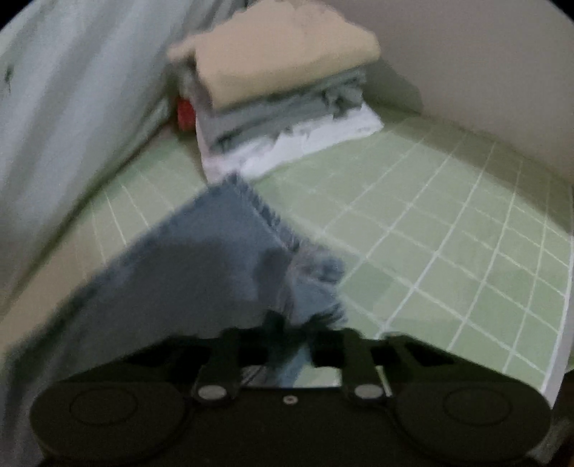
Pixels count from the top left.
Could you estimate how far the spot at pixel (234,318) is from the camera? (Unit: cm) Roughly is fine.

Maybe 18 centimetres.

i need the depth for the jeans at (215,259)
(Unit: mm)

It's 215 millimetres away.

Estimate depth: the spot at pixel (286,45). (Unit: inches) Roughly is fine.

Depth: 8 inches.

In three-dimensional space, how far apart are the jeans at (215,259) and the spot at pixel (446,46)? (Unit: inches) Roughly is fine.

About 15 inches.

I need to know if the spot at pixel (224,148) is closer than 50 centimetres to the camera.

yes

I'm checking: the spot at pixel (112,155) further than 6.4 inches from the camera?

yes

